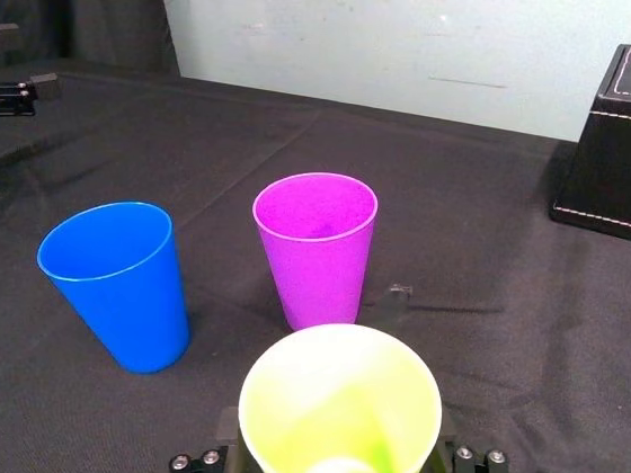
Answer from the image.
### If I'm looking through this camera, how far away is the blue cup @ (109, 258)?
25.1 cm

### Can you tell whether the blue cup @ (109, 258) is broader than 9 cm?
no

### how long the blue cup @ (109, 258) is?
9.1 cm

